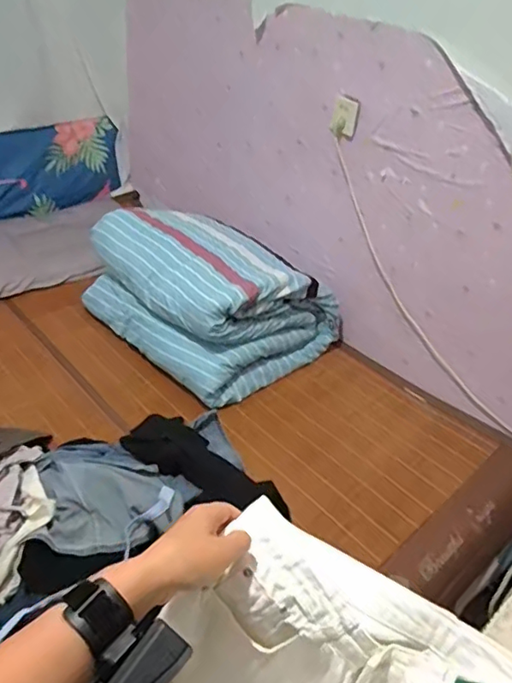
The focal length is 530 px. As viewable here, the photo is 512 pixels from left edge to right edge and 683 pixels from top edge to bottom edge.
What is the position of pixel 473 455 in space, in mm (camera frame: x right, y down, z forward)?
(562, 296, 1379)

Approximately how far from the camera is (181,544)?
41.6 centimetres

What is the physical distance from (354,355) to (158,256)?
0.692 metres

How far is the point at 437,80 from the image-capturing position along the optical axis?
125.7 centimetres

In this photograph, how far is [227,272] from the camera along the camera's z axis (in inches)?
55.93

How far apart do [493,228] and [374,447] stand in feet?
2.014

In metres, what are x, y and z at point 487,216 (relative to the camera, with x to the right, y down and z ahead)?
(0.553, -0.298, 1.271)

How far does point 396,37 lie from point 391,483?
1080 mm

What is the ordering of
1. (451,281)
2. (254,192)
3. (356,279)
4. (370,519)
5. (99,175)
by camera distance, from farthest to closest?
(99,175)
(254,192)
(356,279)
(451,281)
(370,519)

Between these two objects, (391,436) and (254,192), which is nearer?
(391,436)

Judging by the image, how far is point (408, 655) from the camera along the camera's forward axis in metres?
0.462

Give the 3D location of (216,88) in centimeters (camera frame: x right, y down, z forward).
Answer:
(-13.6, -86.5, 181.9)

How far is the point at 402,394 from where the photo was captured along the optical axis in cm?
158.6

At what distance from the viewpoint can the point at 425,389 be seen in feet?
5.208

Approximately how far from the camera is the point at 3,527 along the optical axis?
968 mm

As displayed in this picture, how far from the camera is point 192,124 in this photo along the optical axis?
200.1cm

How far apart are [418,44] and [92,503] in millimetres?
1253

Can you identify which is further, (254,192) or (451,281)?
(254,192)

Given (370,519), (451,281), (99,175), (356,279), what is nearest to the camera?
(370,519)

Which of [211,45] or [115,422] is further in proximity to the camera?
[211,45]

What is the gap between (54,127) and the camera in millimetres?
2038

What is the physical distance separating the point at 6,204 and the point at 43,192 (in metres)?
0.153

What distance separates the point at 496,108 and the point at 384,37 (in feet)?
1.199
